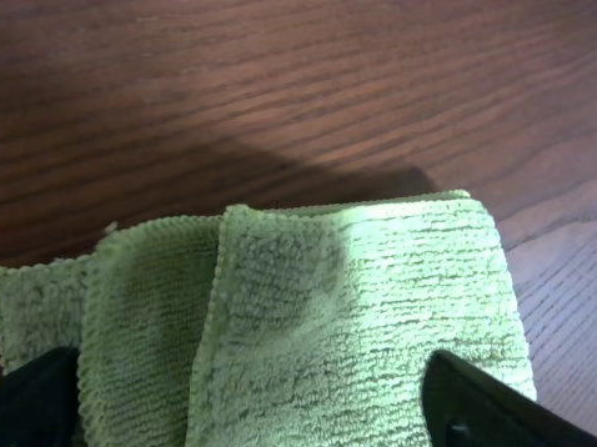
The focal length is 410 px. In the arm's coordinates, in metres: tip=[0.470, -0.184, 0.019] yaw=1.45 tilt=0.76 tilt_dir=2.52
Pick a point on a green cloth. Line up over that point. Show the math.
Green cloth: at (257, 322)
Where the gripper would land: (242, 367)
Error right in the picture: about 0.004 m
Error up in the picture: about 0.012 m
Picture right, in the arm's axes = (cos(yaw), sin(yaw)) = (cos(1.45), sin(1.45)) = (0.121, 0.993)
Picture up, in the arm's axes = (-sin(yaw), cos(yaw)) = (-0.993, 0.121)
Move = error right * picture right + error up * picture up = 0.004 * (0.121, 0.993) + 0.012 * (-0.993, 0.121) = (-0.011, 0.005) m
New position = tip + move = (0.470, -0.184) + (-0.011, 0.005) = (0.459, -0.179) m
Distance to move = sqrt((-0.011)^2 + 0.005^2) = 0.012 m
Lined up before moving (within 0.02 m)? 0.012 < 0.02, so yes
